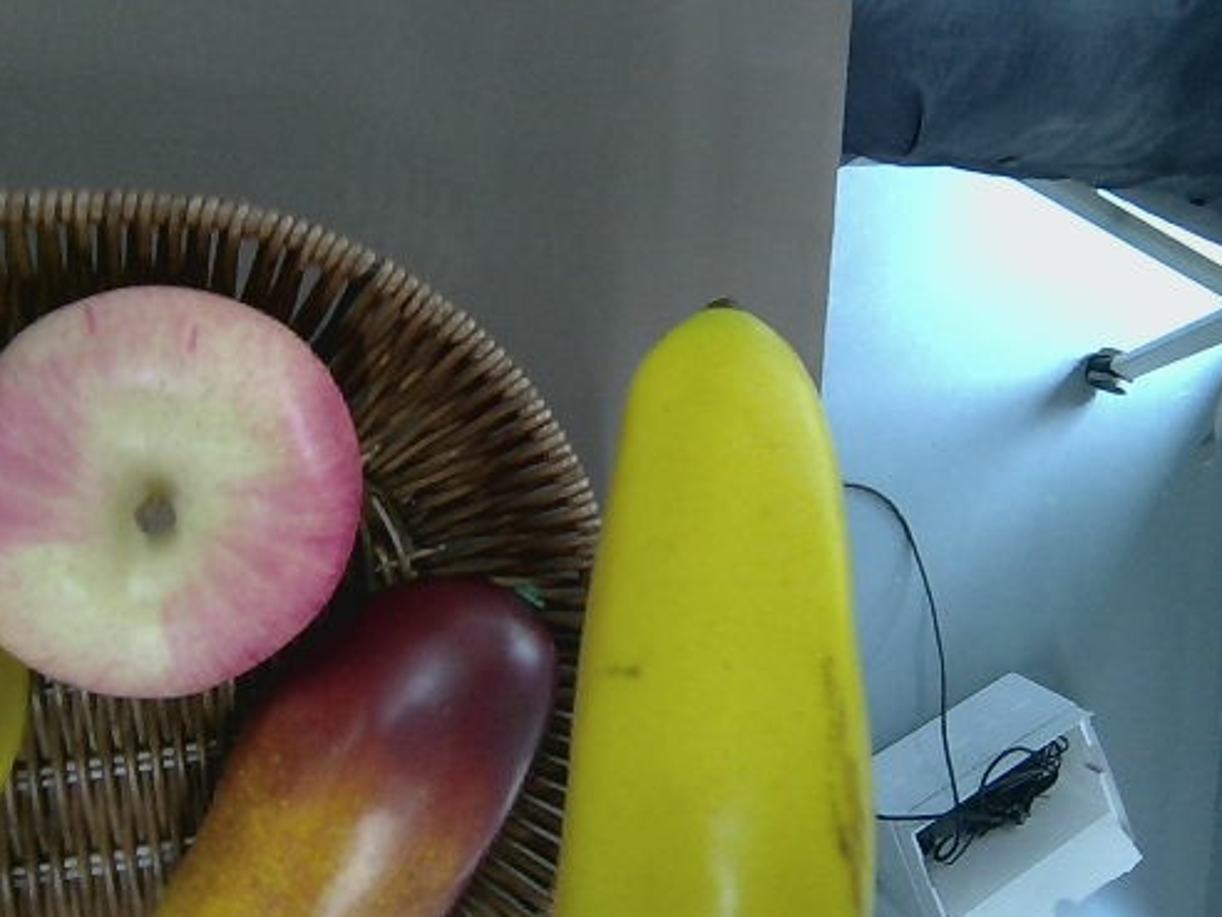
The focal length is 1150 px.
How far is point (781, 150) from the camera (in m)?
0.329
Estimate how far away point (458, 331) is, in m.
0.264
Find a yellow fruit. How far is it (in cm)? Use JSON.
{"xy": [719, 856], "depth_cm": 12.4}
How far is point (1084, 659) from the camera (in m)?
1.388
